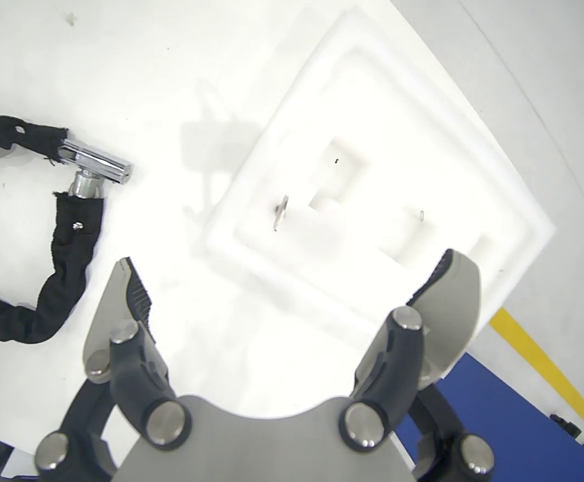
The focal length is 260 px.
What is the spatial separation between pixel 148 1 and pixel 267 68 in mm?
99

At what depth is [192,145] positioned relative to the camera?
0.21m

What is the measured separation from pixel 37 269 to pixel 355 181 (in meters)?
0.28

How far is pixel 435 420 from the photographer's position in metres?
0.08

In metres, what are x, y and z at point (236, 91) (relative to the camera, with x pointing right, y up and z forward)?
(-0.047, 0.123, 0.208)

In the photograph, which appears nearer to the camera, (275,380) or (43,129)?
(43,129)

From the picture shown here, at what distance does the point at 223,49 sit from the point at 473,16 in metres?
1.11

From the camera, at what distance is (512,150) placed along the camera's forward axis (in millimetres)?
1007

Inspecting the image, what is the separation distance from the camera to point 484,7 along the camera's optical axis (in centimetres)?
84.1

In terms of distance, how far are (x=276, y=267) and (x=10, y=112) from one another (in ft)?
0.78

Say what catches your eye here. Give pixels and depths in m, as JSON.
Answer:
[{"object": "foam tray", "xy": [455, 129], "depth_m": 0.214}, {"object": "lock", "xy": [96, 165], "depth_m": 0.184}, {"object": "table", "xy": [181, 19], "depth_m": 0.185}]

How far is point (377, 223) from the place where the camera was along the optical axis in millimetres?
229

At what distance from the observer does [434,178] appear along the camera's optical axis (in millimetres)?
228

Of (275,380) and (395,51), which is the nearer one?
(395,51)

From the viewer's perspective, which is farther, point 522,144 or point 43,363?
point 522,144

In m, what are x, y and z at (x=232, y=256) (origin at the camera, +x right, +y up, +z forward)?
(-0.047, -0.011, 0.198)

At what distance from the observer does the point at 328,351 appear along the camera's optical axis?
11.66 inches

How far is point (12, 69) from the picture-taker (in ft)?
0.54
